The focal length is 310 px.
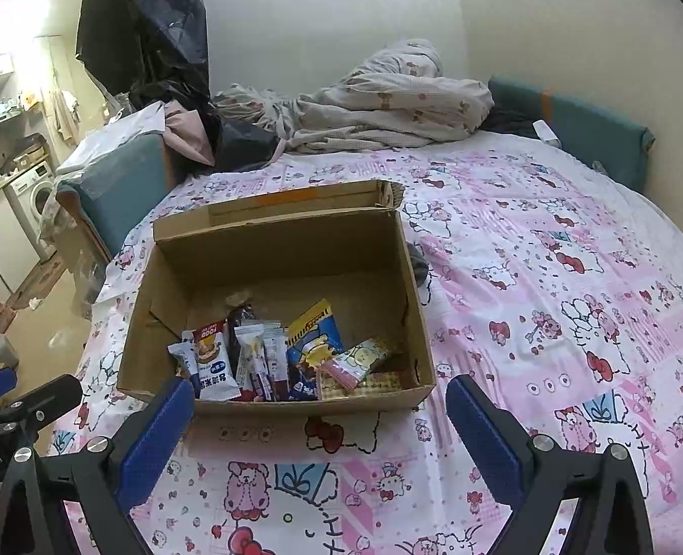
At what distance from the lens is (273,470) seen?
0.825 feet

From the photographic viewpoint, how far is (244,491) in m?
0.233

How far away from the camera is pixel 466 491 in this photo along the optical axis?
20.9cm

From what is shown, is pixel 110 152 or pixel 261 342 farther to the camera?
pixel 110 152

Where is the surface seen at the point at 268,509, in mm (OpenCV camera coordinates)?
(-62, 209, 219)

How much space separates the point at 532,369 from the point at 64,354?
1640 mm

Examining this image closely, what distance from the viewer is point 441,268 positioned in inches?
17.10

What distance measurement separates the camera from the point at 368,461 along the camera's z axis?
9.95 inches

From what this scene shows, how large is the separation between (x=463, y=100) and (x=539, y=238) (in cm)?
66.4

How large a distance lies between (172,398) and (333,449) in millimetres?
223

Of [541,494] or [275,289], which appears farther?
[275,289]

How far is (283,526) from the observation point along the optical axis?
205 mm

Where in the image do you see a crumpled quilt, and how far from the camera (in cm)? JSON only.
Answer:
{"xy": [382, 99], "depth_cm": 90.6}

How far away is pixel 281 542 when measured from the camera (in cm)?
19.1

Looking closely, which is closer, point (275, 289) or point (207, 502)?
point (207, 502)

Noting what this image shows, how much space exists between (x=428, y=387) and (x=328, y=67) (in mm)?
1720

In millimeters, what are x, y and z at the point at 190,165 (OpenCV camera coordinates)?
(-559, -429, 1018)

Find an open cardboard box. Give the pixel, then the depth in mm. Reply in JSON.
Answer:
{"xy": [281, 251], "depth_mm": 354}

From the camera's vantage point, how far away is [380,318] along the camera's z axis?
356 mm
